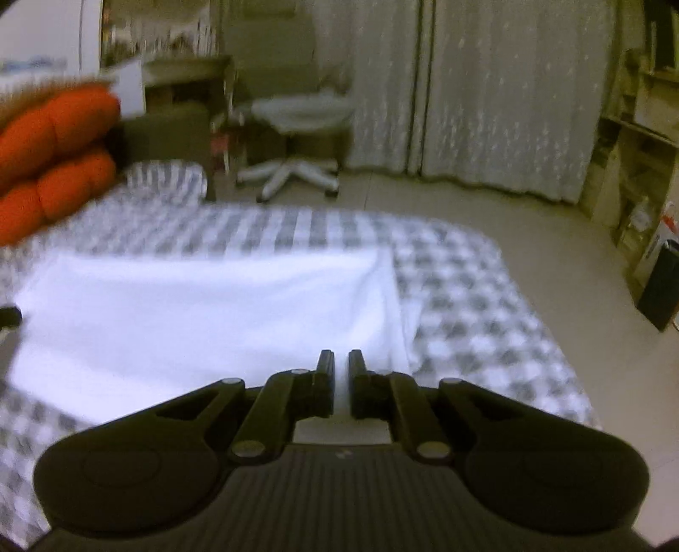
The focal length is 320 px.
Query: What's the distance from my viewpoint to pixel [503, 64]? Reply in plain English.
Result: Depth: 1.215 m.
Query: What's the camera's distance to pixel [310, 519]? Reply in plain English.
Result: Its depth is about 0.038 m.
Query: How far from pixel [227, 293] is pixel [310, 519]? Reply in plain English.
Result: Straight line: 0.176 m.
